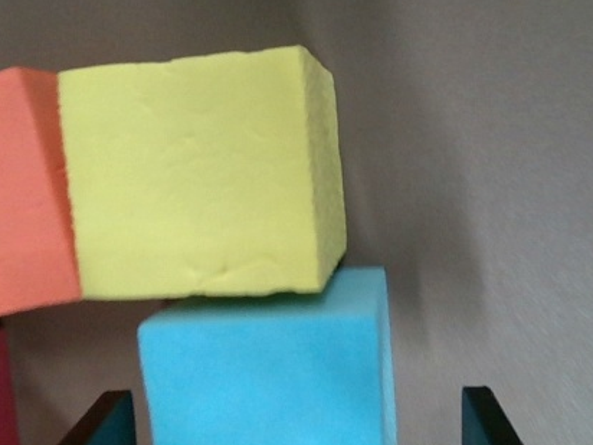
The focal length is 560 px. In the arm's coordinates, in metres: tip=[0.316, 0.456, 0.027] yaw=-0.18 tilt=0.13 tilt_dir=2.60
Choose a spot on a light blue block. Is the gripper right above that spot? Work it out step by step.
Light blue block: pixel (272, 412)
Spot straight below the gripper: (299, 395)
Offset right in the image ~ 0.000 m
Offset up in the image ~ 0.009 m, after correcting for the viewing angle (in raw pixels, the point is below the landing spot)
Image right, in the arm's axes = (cos(yaw), sin(yaw)) = (cos(-0.18), sin(-0.18)) = (0.984, -0.179)
Image up, in the arm's axes = (-sin(yaw), cos(yaw)) = (0.179, 0.984)
Move = offset right * image right + offset up * image up = 0.000 * (0.984, -0.179) + 0.009 * (0.179, 0.984) = (0.002, 0.009) m
Target = tip + move = (0.316, 0.456) + (0.002, 0.009) = (0.318, 0.465) m
Distance to move = sqrt(0.002**2 + 0.009**2) = 0.009 m
Lined up (within 0.02 m)? 0.009 < 0.02, so yes
